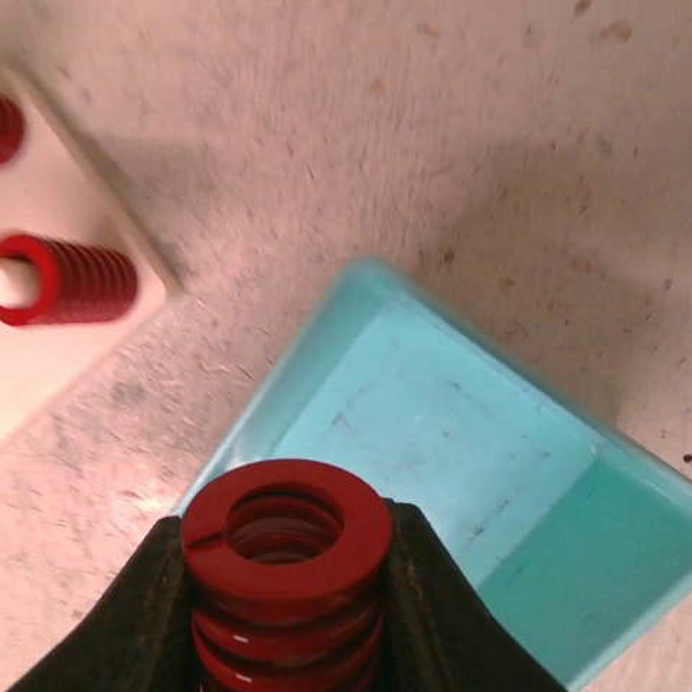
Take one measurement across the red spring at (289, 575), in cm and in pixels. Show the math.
Physical span ≈ 2.5 cm
Edge pixels: (192, 575), (378, 575)
Apparent span = 378 − 192 = 186 px
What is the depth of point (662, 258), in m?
0.182
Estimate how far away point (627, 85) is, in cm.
18.0
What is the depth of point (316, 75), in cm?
20.6
